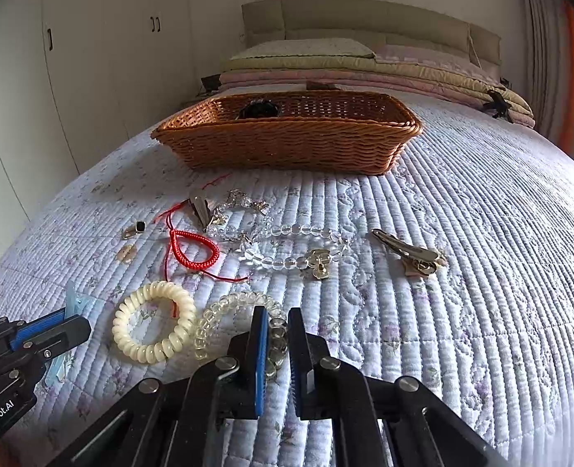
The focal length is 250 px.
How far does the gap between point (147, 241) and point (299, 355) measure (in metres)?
0.17

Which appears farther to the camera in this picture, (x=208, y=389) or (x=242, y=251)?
(x=242, y=251)

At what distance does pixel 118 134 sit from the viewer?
1115mm

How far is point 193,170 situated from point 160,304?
19.4 centimetres

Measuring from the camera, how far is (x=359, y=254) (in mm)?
166

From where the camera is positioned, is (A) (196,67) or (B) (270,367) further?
(A) (196,67)

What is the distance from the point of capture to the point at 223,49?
1.58m

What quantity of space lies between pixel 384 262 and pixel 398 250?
1.3 cm

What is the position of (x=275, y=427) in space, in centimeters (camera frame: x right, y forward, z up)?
(-0.4, 8.6, -8.3)

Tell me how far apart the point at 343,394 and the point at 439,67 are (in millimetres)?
1393

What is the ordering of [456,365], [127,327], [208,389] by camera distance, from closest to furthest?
[208,389], [456,365], [127,327]

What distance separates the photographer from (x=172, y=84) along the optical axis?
1487mm

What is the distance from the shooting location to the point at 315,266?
0.16 metres

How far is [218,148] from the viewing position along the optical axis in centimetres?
25.1

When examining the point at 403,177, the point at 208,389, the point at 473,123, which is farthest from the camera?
the point at 473,123

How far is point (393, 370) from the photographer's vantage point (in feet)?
0.34

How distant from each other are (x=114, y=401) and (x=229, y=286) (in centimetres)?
10.1

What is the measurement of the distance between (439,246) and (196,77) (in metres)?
2.23

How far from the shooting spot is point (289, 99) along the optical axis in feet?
1.14

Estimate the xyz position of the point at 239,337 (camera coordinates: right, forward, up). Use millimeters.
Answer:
(-20, 98, -43)

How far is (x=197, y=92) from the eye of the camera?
179.4cm

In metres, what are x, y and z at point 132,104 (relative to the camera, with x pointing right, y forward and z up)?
(-0.904, 1.167, 0.788)

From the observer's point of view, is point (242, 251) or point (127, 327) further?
point (242, 251)
